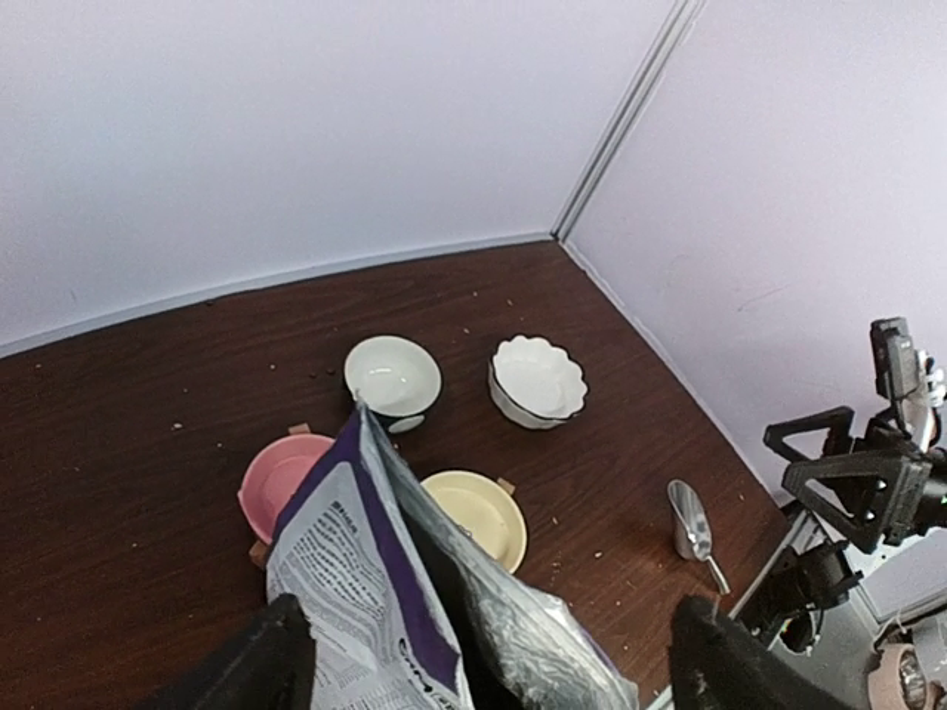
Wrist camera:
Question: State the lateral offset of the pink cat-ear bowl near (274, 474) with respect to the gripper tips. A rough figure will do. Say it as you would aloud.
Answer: Left: twenty-one centimetres.

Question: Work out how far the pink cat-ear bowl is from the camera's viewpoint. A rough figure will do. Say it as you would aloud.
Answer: Forty-six centimetres.

